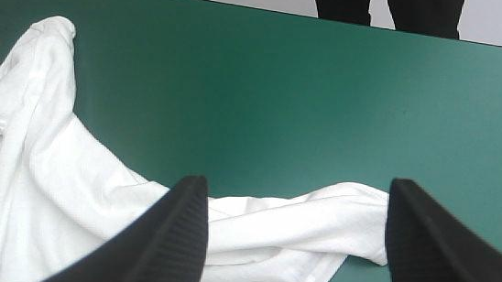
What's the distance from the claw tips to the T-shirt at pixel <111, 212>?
About 447 mm from the T-shirt at pixel <111, 212>.

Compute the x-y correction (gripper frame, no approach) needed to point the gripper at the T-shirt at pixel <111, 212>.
Go 204 mm left and 234 mm down.

